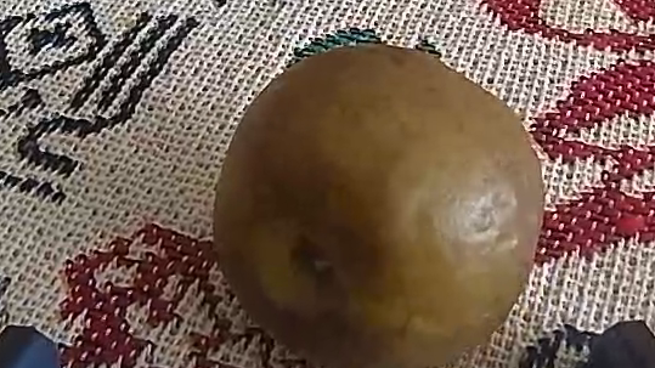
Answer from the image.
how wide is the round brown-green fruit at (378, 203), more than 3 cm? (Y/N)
Y
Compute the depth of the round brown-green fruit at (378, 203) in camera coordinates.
9.3 cm
